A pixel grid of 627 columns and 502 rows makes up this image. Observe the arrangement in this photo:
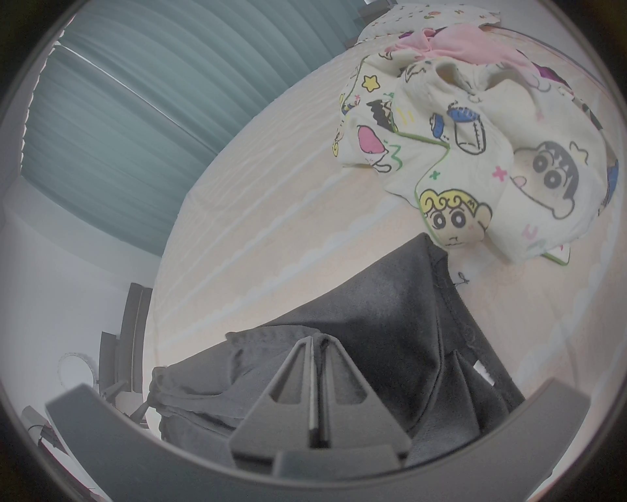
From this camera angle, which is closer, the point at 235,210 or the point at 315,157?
the point at 315,157

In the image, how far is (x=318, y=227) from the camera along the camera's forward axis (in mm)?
172

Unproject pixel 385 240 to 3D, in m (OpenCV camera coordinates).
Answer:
(0.057, -0.008, 0.126)

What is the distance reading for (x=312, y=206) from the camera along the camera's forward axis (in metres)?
0.190

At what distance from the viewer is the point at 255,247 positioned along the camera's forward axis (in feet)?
0.728

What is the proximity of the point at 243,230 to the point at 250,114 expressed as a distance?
130.6cm

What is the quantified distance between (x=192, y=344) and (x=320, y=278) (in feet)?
0.886

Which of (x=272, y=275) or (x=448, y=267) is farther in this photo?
(x=272, y=275)

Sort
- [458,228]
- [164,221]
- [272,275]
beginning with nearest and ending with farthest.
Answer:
1. [458,228]
2. [272,275]
3. [164,221]

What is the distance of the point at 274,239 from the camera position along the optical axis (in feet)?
0.672

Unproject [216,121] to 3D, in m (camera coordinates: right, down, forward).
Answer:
(-0.734, -0.983, 0.975)

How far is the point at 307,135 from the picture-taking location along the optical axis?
0.899ft

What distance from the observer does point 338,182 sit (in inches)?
7.09

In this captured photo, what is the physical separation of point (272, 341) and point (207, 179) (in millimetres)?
852

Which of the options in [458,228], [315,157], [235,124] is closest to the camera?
[458,228]

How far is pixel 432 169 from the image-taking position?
0.096 metres

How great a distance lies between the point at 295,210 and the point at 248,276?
0.334 feet

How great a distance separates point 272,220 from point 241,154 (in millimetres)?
429

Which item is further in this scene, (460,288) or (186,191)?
(186,191)

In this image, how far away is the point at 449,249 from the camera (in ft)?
0.310

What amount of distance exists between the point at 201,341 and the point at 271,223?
0.215 m

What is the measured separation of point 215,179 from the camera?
57.3cm

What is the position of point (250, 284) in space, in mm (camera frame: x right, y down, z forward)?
(-77, 41, 199)
